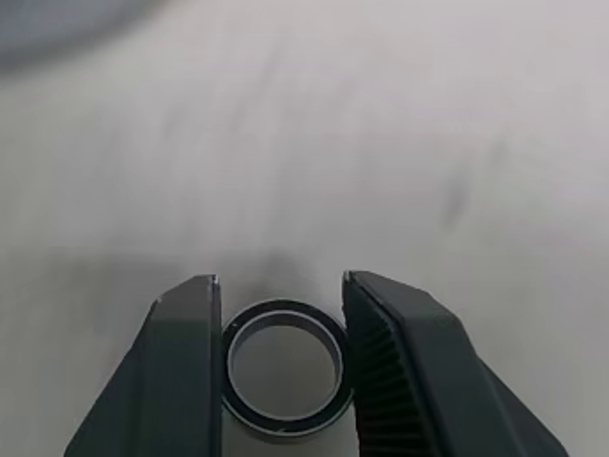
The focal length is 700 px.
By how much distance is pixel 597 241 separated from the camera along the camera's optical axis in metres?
0.13

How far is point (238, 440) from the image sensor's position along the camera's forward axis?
9.5cm

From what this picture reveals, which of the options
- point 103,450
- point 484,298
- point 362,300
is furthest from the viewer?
point 484,298

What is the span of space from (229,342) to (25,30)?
7.5cm

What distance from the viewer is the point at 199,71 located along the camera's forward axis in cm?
14.1

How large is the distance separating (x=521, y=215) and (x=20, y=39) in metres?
0.10

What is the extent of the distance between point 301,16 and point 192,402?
107mm

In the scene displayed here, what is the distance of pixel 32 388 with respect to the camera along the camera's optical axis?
10.2cm

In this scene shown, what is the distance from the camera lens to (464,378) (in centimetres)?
7.1

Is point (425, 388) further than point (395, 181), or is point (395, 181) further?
point (395, 181)

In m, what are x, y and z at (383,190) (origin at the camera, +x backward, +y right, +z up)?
(-0.129, 0.014, 0.007)

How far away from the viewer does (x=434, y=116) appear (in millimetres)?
141

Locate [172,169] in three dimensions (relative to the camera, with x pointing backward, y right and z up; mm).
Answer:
(-127, -24, 11)

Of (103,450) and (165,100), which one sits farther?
(165,100)

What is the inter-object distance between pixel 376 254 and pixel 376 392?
0.04 m

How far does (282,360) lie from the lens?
107 millimetres

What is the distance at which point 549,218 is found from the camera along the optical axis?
130 millimetres

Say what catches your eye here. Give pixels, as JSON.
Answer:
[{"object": "small dark ring", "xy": [285, 369]}]
